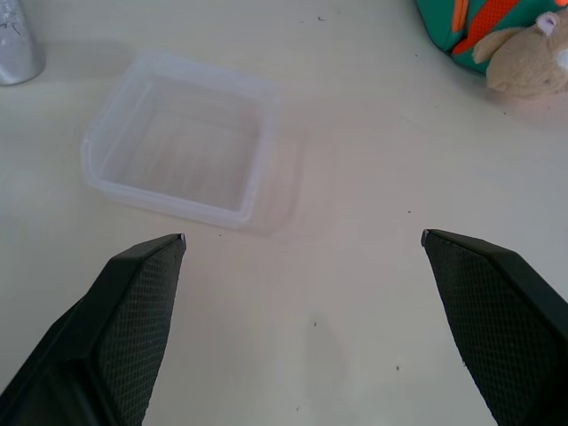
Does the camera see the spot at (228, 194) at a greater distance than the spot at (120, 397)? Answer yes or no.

yes

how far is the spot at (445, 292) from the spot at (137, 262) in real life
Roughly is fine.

3 inches

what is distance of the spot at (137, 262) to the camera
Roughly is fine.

3 inches

